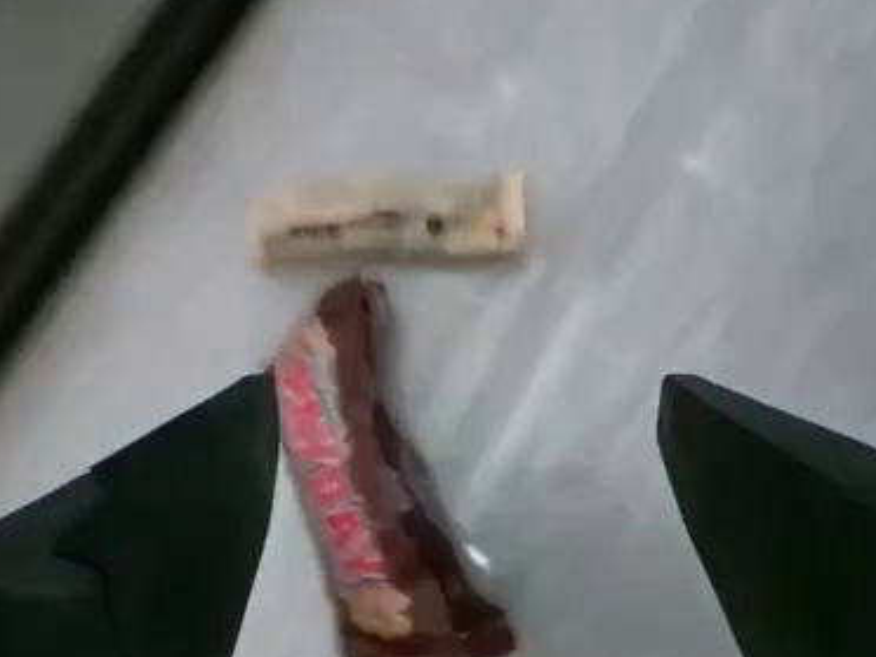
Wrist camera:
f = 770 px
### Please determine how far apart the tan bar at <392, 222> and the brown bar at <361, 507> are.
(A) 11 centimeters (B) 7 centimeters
(B)

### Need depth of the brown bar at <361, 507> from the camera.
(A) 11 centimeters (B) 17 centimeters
(B)

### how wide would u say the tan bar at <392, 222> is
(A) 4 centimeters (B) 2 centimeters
(B)

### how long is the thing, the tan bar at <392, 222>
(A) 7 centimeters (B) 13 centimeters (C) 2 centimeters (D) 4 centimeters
(A)

